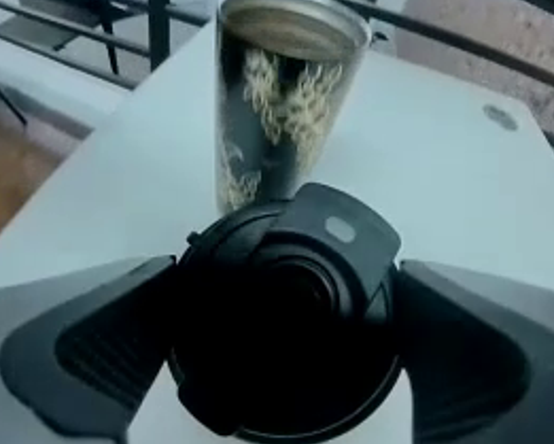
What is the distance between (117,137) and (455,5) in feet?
10.52

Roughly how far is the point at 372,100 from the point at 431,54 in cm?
304.5

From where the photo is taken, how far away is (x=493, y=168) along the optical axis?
14.15 inches

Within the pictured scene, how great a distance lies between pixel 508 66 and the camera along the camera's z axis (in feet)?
2.08

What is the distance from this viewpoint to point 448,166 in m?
0.35

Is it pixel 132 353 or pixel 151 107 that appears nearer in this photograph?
pixel 132 353

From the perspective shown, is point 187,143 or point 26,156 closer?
point 187,143

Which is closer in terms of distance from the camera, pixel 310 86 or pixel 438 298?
pixel 438 298

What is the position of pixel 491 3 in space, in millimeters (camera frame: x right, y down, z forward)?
(1516, -1392, 1572)

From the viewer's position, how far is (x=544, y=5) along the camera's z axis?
475 millimetres

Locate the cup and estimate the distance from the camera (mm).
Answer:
(283, 105), 148 mm

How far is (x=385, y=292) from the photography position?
0.11 m

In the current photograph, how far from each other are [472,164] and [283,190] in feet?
0.92

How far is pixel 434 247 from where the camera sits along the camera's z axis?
288 mm

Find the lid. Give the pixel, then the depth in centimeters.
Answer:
(283, 328), 11.4 centimeters

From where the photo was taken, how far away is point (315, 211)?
113 mm

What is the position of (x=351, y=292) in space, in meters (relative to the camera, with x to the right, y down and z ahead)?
(0.024, 0.024, 0.110)

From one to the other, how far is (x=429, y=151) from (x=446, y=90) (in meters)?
0.18

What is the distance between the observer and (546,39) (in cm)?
105.9
